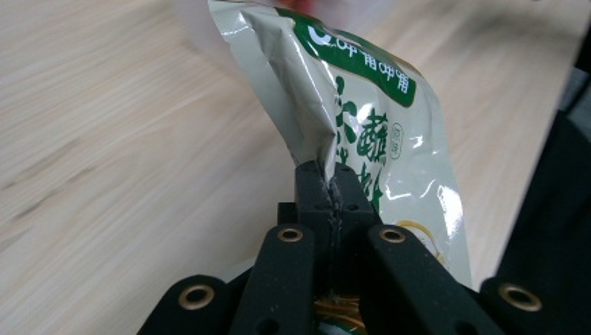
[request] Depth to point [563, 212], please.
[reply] 13.1 in
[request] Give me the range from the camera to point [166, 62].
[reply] 10.5 in
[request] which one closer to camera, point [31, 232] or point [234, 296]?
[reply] point [234, 296]
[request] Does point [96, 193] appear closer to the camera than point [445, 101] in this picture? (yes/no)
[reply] yes
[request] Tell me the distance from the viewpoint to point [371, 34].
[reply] 13.2 in
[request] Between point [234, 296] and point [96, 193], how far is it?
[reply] 7.3 in
